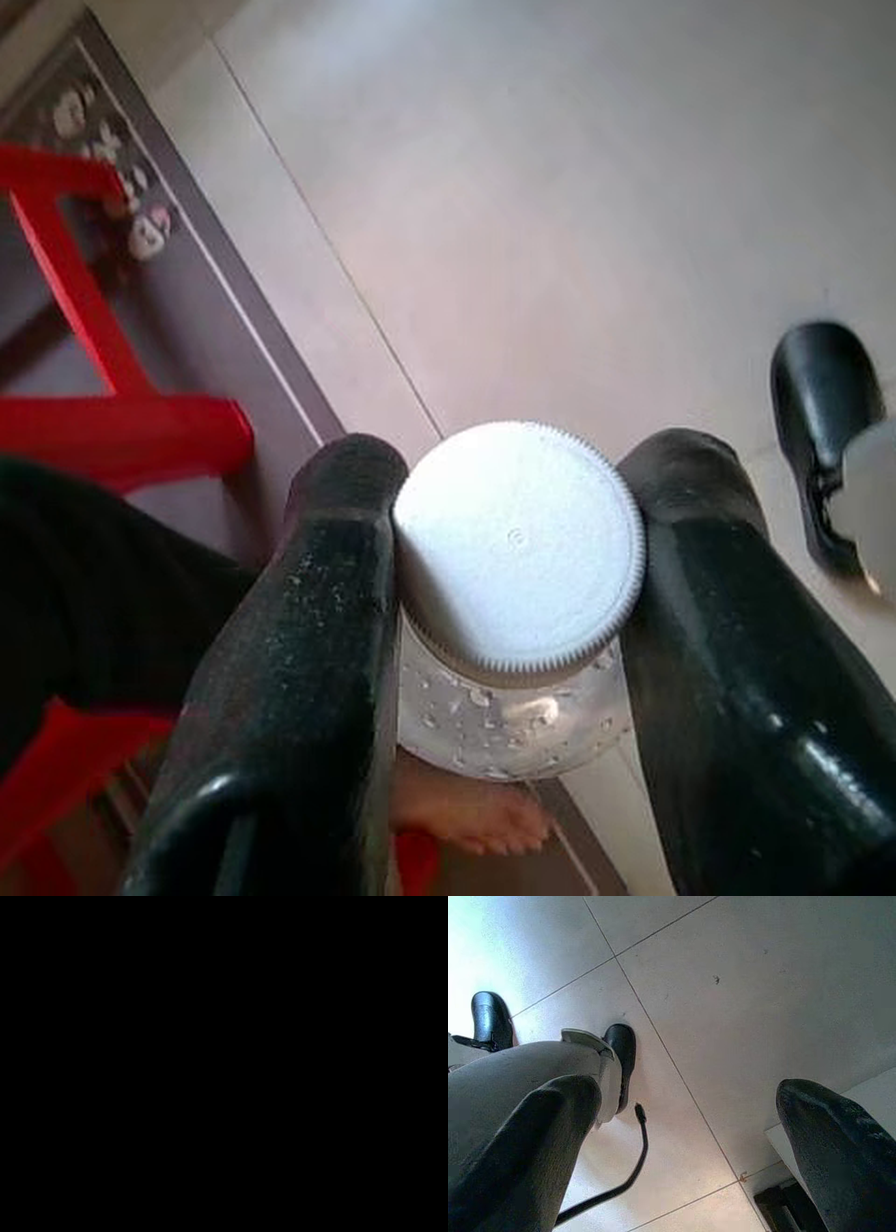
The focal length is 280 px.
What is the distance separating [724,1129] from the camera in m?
0.64

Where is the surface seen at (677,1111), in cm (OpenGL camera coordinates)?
(1.1, -11.5, -63.4)

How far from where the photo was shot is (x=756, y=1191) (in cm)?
67.2

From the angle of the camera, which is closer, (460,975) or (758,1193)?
(460,975)

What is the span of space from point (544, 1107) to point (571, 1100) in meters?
0.01

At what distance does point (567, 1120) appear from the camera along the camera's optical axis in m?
0.08

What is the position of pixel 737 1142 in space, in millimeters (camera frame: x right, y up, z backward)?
(148, -187, -649)

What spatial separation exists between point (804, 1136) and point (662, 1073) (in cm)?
53.6

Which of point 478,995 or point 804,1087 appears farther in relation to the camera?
point 478,995

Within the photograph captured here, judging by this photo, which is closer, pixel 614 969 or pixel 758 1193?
pixel 614 969

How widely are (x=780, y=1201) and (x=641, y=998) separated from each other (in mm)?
548

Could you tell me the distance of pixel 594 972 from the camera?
1.890 ft

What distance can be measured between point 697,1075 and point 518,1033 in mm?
390

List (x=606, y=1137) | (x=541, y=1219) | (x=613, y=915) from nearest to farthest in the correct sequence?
(x=541, y=1219)
(x=613, y=915)
(x=606, y=1137)

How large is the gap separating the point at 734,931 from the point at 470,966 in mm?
540

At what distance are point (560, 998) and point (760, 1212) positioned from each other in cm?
66.7

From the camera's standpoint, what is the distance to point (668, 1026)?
0.60m

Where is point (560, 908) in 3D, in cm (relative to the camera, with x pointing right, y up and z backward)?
(-21.9, 29.5, -55.2)

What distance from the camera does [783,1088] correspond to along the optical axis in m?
0.10

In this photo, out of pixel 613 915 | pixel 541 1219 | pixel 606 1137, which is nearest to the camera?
pixel 541 1219

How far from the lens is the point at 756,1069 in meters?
0.61

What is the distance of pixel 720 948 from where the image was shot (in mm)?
567

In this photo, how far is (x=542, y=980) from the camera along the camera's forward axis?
1.901 ft
